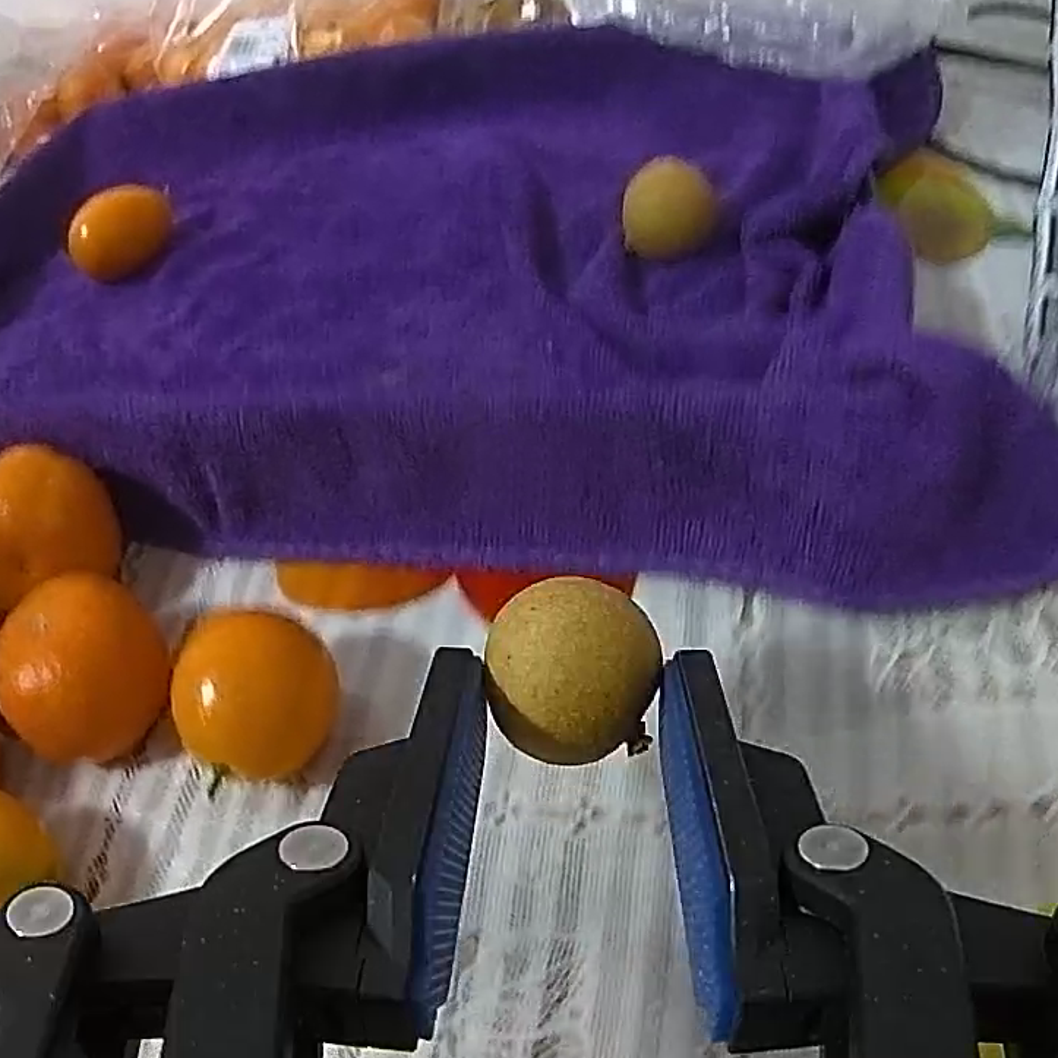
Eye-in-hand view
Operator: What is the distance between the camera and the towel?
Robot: ~243 millimeters.
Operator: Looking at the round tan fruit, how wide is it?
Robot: ~23 millimeters.
